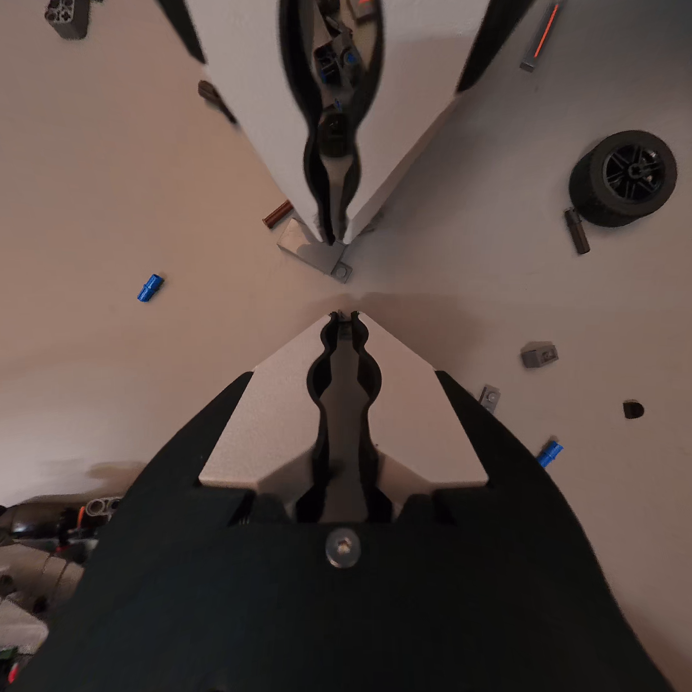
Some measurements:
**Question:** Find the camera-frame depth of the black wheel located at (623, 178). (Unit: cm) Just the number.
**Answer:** 14

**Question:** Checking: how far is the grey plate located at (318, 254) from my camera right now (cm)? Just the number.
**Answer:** 15

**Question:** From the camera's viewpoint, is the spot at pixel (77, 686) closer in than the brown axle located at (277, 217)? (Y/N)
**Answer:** Y.

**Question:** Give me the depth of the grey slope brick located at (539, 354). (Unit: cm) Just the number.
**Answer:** 14

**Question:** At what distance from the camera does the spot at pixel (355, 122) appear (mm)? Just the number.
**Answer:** 77

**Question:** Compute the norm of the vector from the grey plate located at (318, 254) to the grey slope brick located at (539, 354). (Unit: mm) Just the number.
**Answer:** 122

